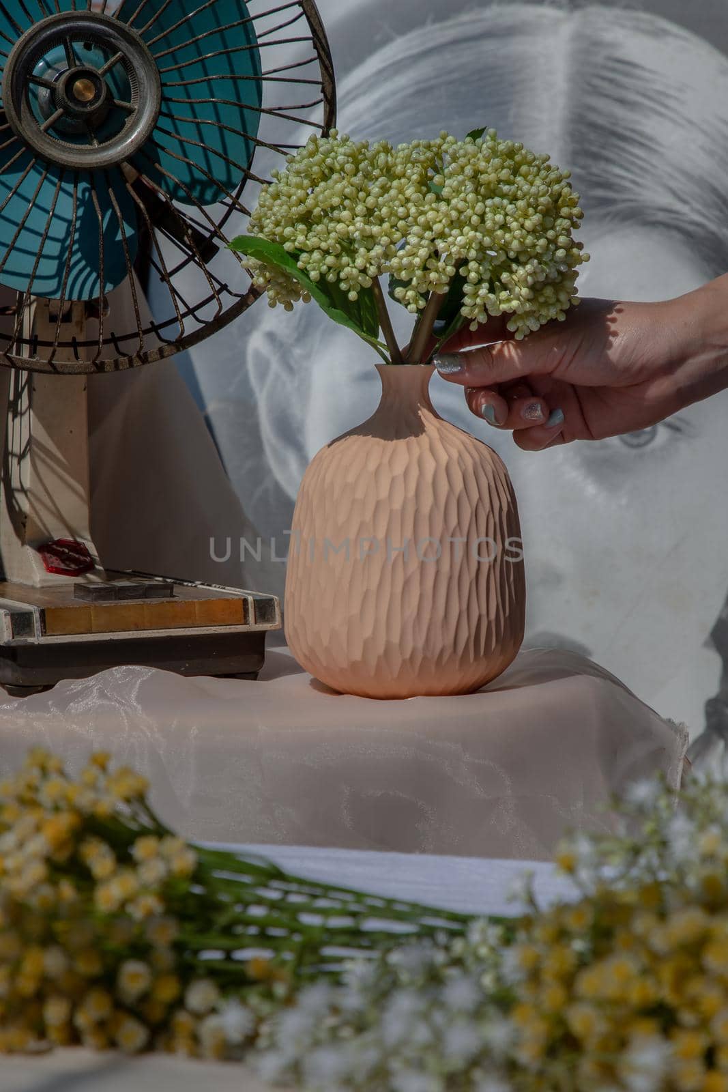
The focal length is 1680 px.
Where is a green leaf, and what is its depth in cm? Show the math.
Pixel: (318, 289)
Opposite edges: (239, 235), (385, 347)
Apparent size = √((385 - 239)² + (347 - 235)²) = 184 px
Physical size ≈ 11.4 cm
Depth = focal length × physical size / apparent size = 1680 × 11.4 / 184 = 104.1 cm
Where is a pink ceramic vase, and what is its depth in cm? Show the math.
Pixel: (406, 554)
Opposite edges: (403, 695), (409, 367)
Apparent size = √((409 - 403)² + (695 - 367)²) = 328 px
Physical size ≈ 20.3 cm
Depth = focal length × physical size / apparent size = 1680 × 20.3 / 328 = 104.0 cm
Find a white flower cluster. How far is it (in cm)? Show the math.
Pixel: (428, 224)
Opposite edges: (258, 207), (582, 247)
Apparent size = √((582 - 258)² + (247 - 207)²) = 326 px
Physical size ≈ 19.4 cm
Depth = focal length × physical size / apparent size = 1680 × 19.4 / 326 = 100.0 cm
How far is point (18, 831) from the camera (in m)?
0.602
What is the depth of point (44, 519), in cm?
125.7
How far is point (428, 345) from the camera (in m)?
1.080
